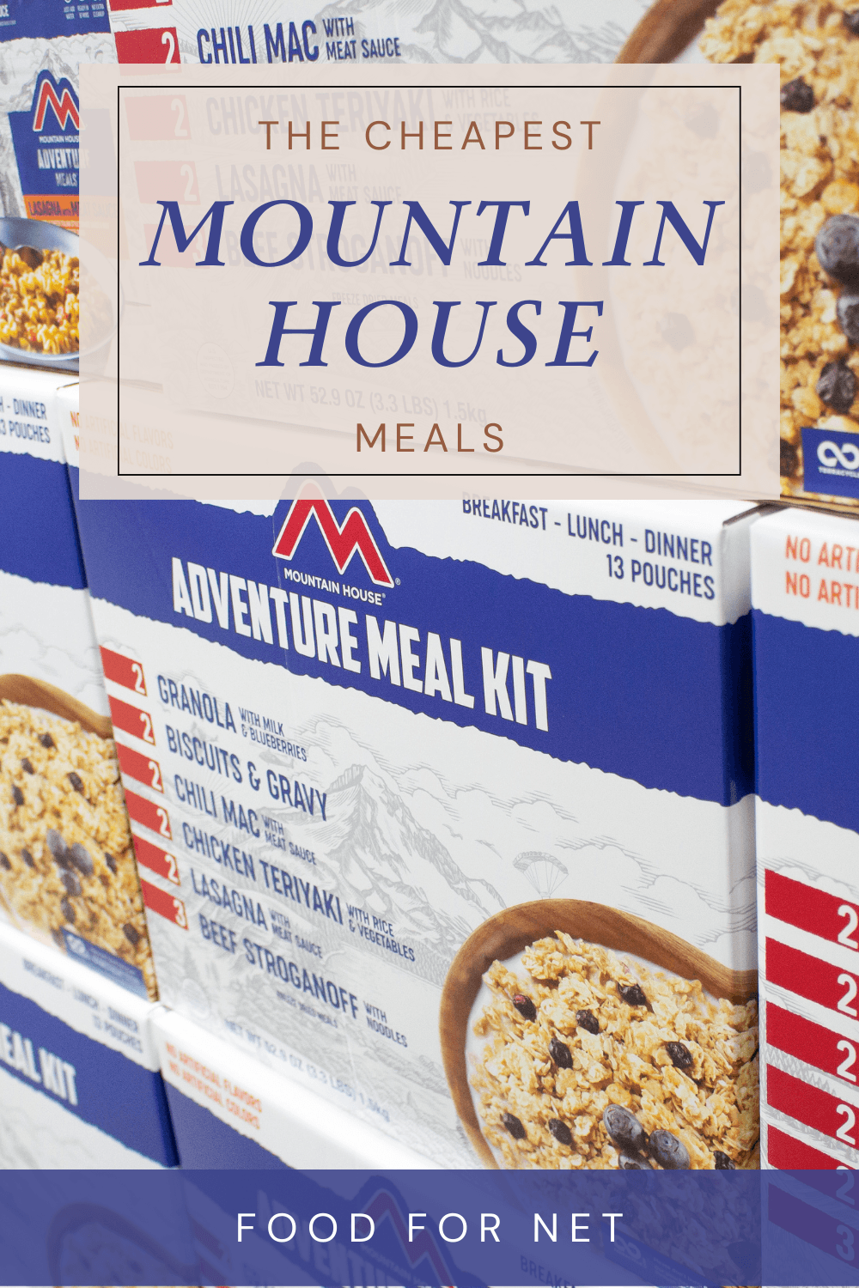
Depth to the mountain house adventure meal kit box at (449, 809), please. (in cm)

around 74.3 centimeters

Verify: width of the mountain house adventure meal kit box at (449, 809) > 18 centimeters?

yes

